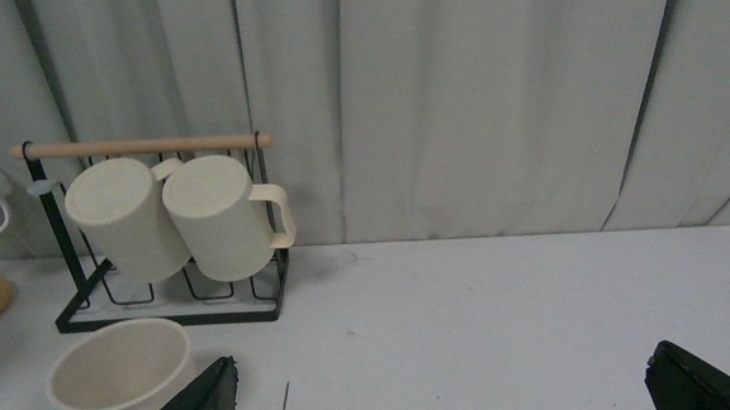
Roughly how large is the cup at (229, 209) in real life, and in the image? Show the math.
True size ≈ 11.5 cm
Endpoints: (202, 158), (262, 268)
Apparent size = √((262 − 202)² + (268 − 158)²) = 125 px
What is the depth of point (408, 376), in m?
0.446
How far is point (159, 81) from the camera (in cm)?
51.4
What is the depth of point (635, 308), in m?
0.520
